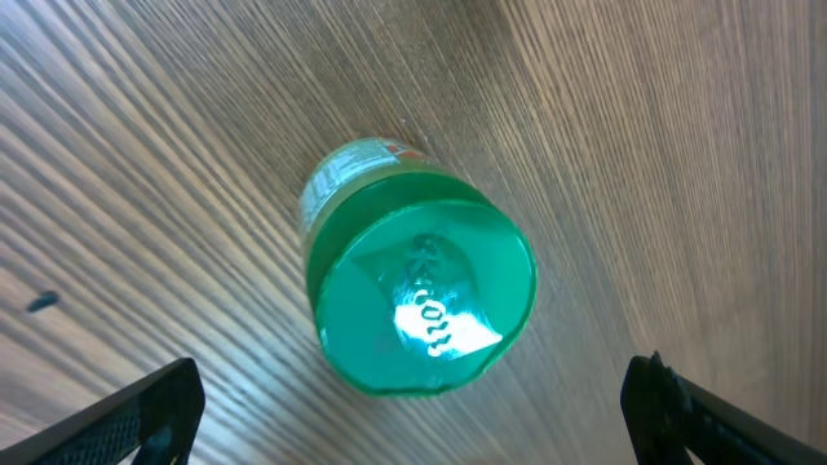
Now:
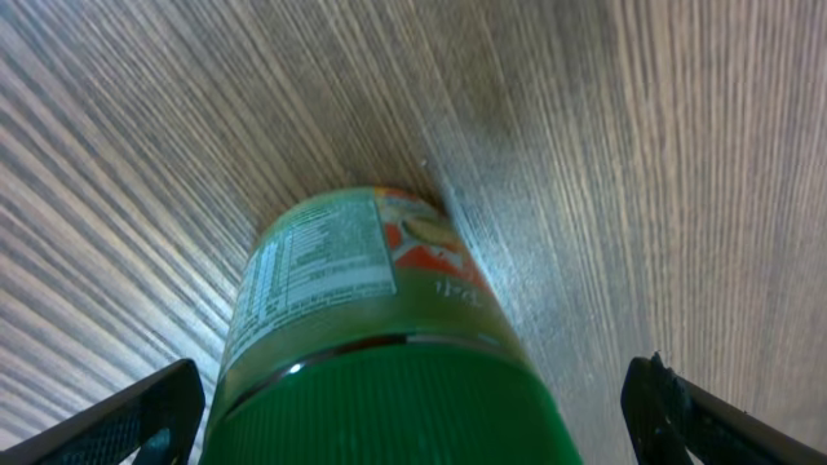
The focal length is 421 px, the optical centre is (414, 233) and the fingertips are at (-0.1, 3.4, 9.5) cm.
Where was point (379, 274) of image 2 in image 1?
[389, 158]
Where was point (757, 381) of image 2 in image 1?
[691, 277]
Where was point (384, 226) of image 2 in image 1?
[386, 146]
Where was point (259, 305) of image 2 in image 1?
[322, 191]
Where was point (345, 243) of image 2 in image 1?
[366, 155]
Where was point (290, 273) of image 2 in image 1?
[337, 173]
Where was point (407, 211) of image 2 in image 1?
[399, 144]
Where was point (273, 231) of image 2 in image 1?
[316, 170]
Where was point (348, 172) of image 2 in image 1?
[357, 132]
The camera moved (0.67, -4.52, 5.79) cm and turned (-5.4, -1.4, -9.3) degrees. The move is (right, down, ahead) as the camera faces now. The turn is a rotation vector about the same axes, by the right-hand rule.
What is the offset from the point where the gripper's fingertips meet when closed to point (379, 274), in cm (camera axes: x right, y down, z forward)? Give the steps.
In image 1: (389, 158)
Lens distortion: small
Without the rotation = (389, 158) rotated by (5.4, 1.4, 9.3) degrees = (415, 114)
Shift in y = 114 - 274 = -160 px
Pixels from centre = 114 - 233 = -119 px
Depth = (focal length · move down - pixels from centre · move ahead) / shift = (421 · (-4.52) - (-119) · 5.79) / (-160) = (-1902.92 - (-689.01)) / (-160) = -1213.91 / (-160) = 7.6 cm
Right of the camera = (x - centre x) · depth / focal length = (379 - 414) · 7.6 / 421 = -0.6 cm
Down from the camera = (y - centre y) · depth / focal length = (274 - 233) · 7.6 / 421 = 0.7 cm
From the fingertips = (right, down, depth) - fingertips = (-0.6, 0.7, 7.6) - (-0.1, 3.4, 9.5) = (-0.5, -2.7, -1.9) cm
If I closed now, would that point be between the fingertips? no
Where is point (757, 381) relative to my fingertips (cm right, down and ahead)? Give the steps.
In image 1: (691, 277)
Lens distortion: small
Without the rotation = (691, 277) rotated by (5.4, 1.4, 9.3) degrees = (695, 283)
Shift in y = 283 - 381 = -98 px
Pixels from centre = 283 - 233 = 50 px
Depth = (focal length · move down - pixels from centre · move ahead) / shift = (421 · (-4.52) - 50 · 5.79) / (-98) = (-1902.92 - 289.5) / (-98) = -2192.42 / (-98) = 22.4 cm
Right of the camera ≈ 18.6 cm
Down from the camera ≈ 8.0 cm
From the fingertips = (right, down, depth) - fingertips = (18.6, 8.0, 22.4) - (-0.1, 3.4, 9.5) = (18.7, 4.6, 12.9) cm
If I closed now, would that point be between the fingertips? no
